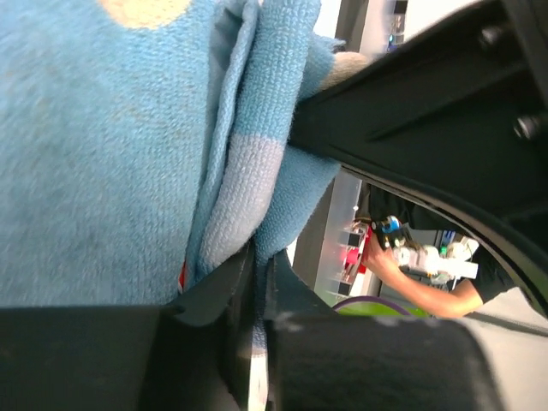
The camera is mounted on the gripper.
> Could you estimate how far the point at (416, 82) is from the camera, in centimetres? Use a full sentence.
From the viewpoint of this photo, the point at (416, 82) is 11.0 centimetres away.
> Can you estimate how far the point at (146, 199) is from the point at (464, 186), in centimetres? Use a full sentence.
Between the point at (464, 186) and the point at (146, 199), the distance is 9.3 centimetres.
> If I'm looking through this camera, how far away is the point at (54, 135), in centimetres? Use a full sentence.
From where the picture was taken, the point at (54, 135) is about 6.8 centimetres away.
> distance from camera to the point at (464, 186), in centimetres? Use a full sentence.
Along the camera's viewing axis, the point at (464, 186) is 10.2 centimetres out.
